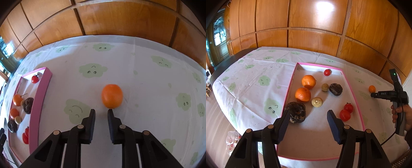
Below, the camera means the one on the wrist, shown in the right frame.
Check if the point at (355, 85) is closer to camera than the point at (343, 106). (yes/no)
no
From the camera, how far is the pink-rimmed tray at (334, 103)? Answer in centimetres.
21.4
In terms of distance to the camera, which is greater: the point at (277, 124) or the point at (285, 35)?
point at (285, 35)
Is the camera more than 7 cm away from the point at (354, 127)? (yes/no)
yes
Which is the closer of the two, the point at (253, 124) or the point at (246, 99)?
point at (253, 124)
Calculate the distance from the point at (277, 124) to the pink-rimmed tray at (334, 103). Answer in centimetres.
17.5
